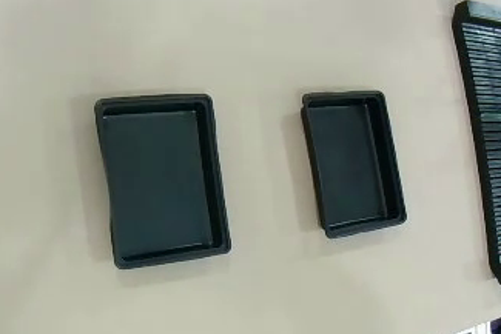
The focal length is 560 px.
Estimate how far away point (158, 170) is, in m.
0.640
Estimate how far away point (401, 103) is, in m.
0.784
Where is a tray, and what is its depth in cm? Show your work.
Position in the image: (158, 140)
Edge pixels: (109, 184), (219, 170)
Apparent span = √((219 - 109)² + (184 - 170)²) = 111 px
Real span ≈ 12.9 cm
Distance from the camera = focal length · real span / apparent span = 560 · 12.9 / 111 = 65.1 cm
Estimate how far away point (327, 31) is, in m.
0.735
